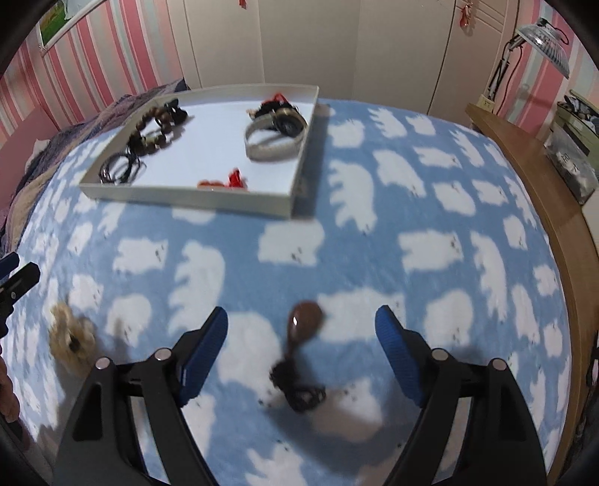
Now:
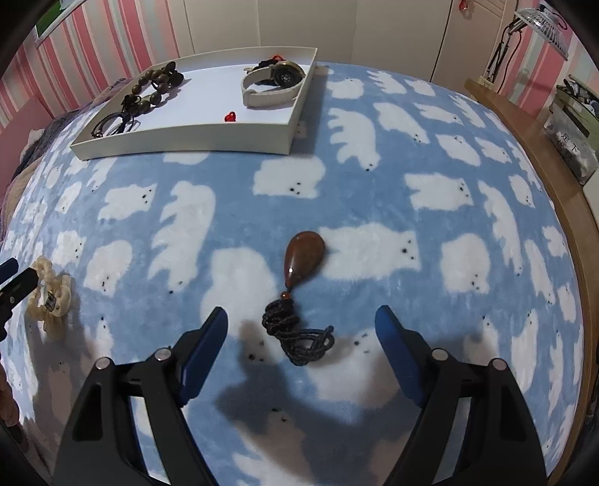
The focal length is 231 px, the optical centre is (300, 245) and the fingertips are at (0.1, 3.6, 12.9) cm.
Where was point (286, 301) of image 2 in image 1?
[288, 360]
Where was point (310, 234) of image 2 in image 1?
[309, 303]
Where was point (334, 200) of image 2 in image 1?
[332, 267]
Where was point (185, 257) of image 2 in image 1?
[200, 317]
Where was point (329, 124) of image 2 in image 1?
[330, 180]
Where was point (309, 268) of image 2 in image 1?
[307, 332]
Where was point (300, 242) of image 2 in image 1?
[300, 311]
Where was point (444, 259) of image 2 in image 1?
[428, 318]
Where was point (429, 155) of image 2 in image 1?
[425, 209]
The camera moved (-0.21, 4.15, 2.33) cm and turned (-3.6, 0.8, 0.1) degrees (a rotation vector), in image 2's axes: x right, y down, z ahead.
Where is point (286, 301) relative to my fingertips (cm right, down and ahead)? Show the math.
Same point in image 1: (288, 360)
Lens distortion: too large to triangulate
Estimated depth ≈ 13.5 cm
Right of the camera = (x - centre x) × depth / focal length = (286 - 300) × 13.5 / 231 = -0.8 cm
Down from the camera = (y - centre y) × depth / focal length = (301 - 245) × 13.5 / 231 = 3.3 cm
From the fingertips = (right, down, depth) - fingertips = (-0.8, 3.3, 13.5) - (0.1, 3.6, 12.9) = (-0.9, -0.3, 0.6) cm
Is that point where the fingertips would close? maybe
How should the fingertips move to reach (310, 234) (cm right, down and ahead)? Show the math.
Same point in image 1: (309, 303)
Lens distortion: small
Corrected for the turn = (309, 303) rotated by (3.6, -0.8, -0.1) degrees = (306, 288)
Disparity in y = 288 - 234 = 54 px
Pixels from centre = 288 - 245 = 43 px
Depth = (focal length × move down - pixels from centre × move ahead) / disparity = (231 × 4.15 - 43 × 2.33) / 54 = (958.65 - 100.19) / 54 = 858.46 / 54 = 15.9 cm
Right of the camera = (x - centre x) × depth / focal length = (310 - 300) × 15.9 / 231 = 0.7 cm
Down from the camera = (y - centre y) × depth / focal length = (234 - 245) × 15.9 / 231 = -0.8 cm
From the fingertips = (right, down, depth) - fingertips = (0.7, -0.8, 15.9) - (0.1, 3.6, 12.9) = (0.6, -4.4, 3.0) cm
Is that point where the fingertips would close? no
